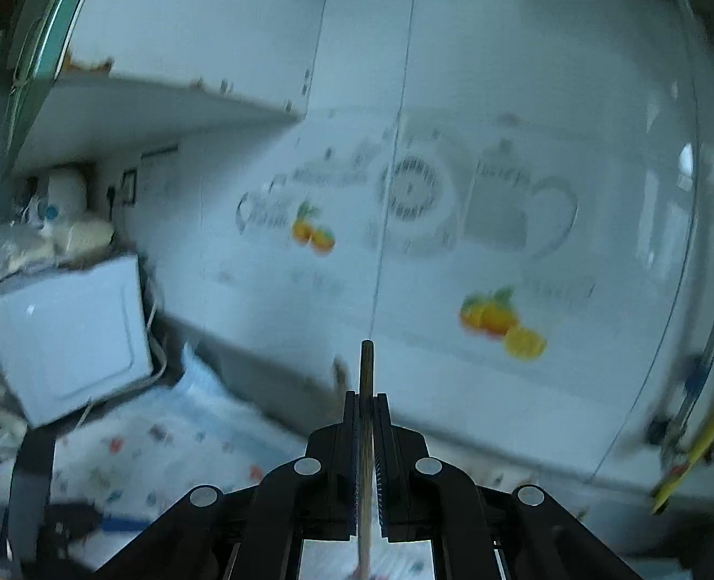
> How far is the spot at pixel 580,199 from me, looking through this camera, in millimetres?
257 millimetres
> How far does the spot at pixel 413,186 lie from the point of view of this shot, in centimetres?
33.5 centimetres
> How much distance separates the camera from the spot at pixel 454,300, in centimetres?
34.0 centimetres
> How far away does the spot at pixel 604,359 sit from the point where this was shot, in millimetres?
269 millimetres
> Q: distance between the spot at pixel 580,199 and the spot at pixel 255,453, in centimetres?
52.0 centimetres
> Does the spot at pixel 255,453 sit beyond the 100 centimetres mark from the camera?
No
